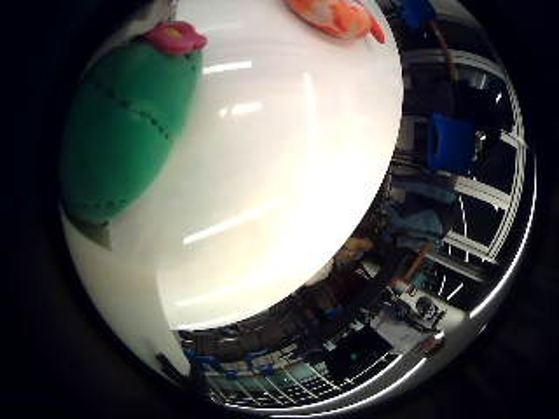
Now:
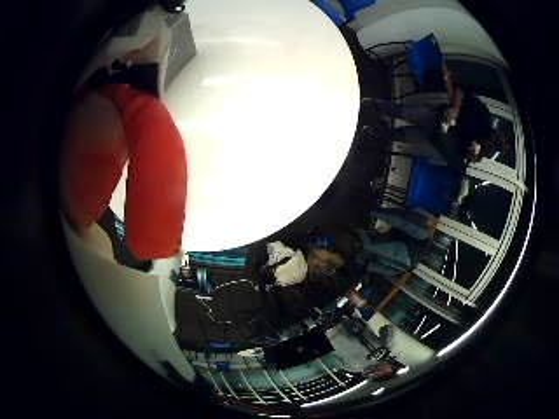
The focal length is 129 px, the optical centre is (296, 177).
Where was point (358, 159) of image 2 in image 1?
hidden
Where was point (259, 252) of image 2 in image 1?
hidden
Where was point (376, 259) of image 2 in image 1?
[404, 233]
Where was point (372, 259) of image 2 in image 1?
[400, 233]
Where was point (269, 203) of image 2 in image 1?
[303, 228]
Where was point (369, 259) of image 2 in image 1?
[396, 234]
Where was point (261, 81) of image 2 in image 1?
out of view
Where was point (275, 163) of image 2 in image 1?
[300, 103]
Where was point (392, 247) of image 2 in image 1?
[420, 217]
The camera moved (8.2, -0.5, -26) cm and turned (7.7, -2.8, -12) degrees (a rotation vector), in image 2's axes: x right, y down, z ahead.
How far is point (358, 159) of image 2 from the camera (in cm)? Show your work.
Match in image 1: hidden, so can't triangulate
Depth ≈ 154.9 cm
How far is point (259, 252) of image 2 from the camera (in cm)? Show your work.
Match in image 1: hidden, so can't triangulate
Depth ≈ 117.9 cm
